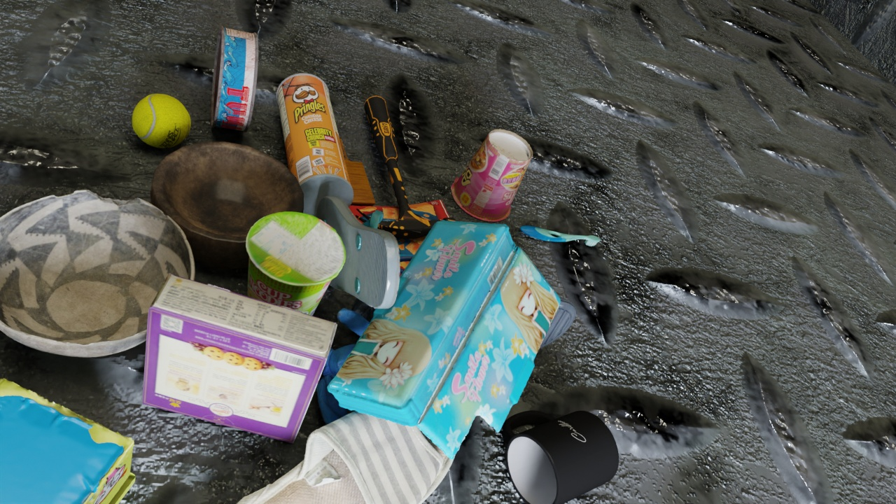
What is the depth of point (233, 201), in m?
0.695
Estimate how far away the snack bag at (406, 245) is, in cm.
82.7
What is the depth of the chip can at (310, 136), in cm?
85.9
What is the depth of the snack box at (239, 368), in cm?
56.2
